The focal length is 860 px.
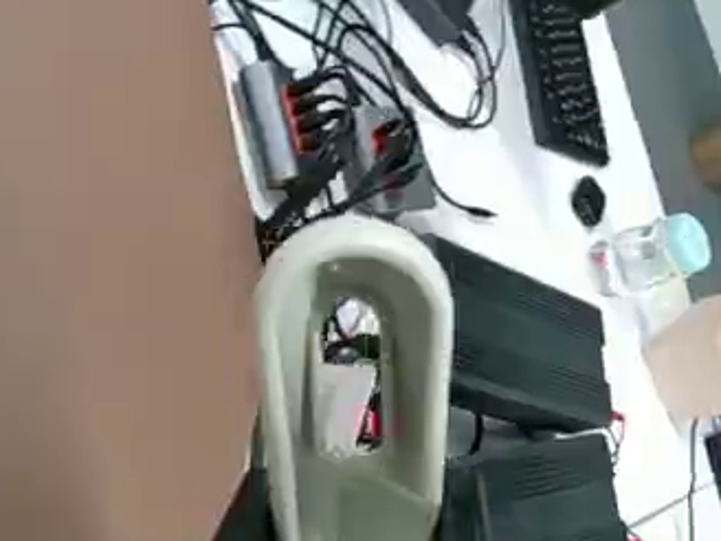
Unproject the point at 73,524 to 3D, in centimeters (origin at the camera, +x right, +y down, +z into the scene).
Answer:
(-15.3, 13.6, 47.0)

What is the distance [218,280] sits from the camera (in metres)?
0.582

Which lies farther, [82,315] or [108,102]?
[108,102]

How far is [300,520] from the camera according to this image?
141mm

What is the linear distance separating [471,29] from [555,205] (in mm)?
210

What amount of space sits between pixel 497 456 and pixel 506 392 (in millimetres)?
53

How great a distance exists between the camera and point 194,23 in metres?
0.634

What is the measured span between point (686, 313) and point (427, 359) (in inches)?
38.72

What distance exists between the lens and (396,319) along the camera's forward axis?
0.129 m

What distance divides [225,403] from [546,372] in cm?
29.4

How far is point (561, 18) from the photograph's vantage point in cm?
103.1

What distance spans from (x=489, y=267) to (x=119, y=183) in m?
0.309

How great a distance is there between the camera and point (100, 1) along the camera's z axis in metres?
0.580

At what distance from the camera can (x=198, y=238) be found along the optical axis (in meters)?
0.581

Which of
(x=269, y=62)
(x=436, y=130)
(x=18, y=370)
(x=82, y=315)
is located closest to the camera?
(x=18, y=370)

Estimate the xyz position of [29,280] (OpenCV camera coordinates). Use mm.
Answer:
(-186, 5, 492)

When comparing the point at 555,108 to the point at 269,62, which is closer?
the point at 269,62

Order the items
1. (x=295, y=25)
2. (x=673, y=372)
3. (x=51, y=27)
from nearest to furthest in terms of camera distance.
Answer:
(x=51, y=27) < (x=295, y=25) < (x=673, y=372)

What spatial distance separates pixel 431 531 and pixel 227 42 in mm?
571

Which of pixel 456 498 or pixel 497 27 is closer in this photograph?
pixel 456 498

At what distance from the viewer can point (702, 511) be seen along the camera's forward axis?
94.6 centimetres

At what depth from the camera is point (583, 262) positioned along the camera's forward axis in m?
0.926

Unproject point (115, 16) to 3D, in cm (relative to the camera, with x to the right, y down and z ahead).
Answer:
(-16.7, -17.4, 58.5)
